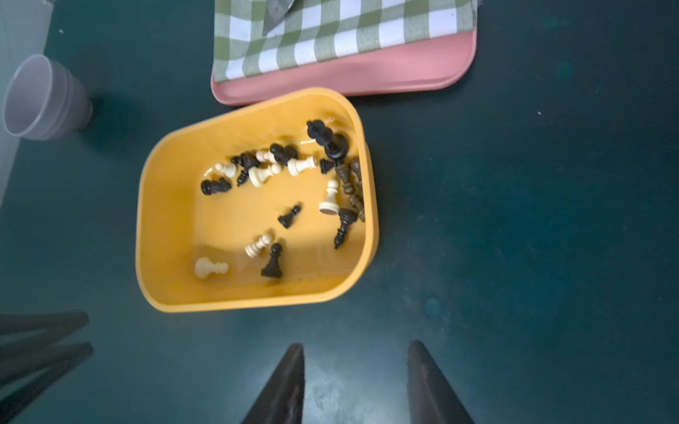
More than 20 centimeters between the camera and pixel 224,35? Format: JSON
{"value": true}
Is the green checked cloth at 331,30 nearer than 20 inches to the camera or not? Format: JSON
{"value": true}
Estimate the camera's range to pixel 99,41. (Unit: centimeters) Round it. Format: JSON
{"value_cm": 50}
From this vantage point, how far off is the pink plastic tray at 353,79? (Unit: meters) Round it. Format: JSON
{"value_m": 0.30}
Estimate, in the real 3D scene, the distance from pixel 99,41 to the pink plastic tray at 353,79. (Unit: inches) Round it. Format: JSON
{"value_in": 20}
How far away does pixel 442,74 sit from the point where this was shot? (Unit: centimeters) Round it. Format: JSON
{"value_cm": 27}
